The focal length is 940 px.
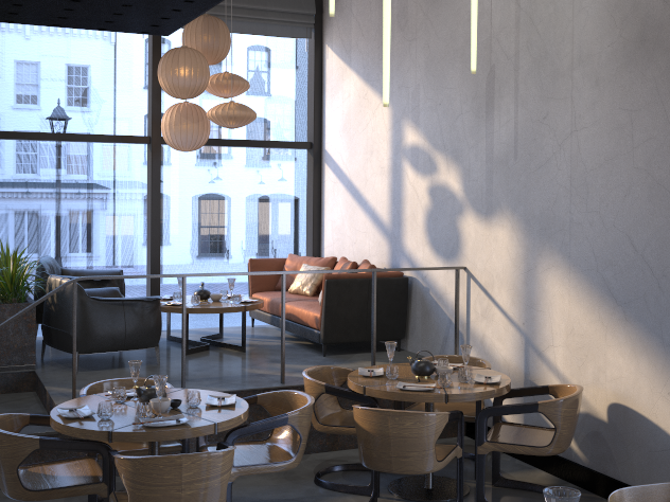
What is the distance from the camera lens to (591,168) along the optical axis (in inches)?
246

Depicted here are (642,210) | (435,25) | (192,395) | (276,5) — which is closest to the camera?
(192,395)

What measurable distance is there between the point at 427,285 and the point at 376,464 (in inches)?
122

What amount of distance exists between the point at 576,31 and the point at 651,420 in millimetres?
2644

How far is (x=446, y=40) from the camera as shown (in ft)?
26.2

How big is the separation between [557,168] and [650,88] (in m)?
1.05

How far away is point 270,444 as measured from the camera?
5894 millimetres

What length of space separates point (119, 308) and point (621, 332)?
3.95 meters

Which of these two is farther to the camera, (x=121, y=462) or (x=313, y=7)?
(x=313, y=7)

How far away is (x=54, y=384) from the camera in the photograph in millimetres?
7123

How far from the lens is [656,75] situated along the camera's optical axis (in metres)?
5.66

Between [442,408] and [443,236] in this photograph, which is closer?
[442,408]

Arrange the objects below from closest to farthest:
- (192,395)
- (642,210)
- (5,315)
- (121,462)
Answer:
1. (121,462)
2. (192,395)
3. (642,210)
4. (5,315)

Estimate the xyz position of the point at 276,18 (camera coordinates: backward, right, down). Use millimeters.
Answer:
(-10253, -646, -2556)

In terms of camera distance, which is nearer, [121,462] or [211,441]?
[121,462]

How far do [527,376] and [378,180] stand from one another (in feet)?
9.69

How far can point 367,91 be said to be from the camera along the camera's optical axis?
9459mm

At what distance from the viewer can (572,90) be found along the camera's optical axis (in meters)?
6.41

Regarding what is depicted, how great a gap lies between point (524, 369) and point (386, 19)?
294cm

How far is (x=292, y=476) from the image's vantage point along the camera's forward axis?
668 centimetres

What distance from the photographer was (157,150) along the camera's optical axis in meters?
9.85

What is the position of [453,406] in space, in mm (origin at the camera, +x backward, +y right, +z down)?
(-6974, 874, 1145)

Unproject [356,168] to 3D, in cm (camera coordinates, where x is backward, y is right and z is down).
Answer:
(-973, 23, -85)
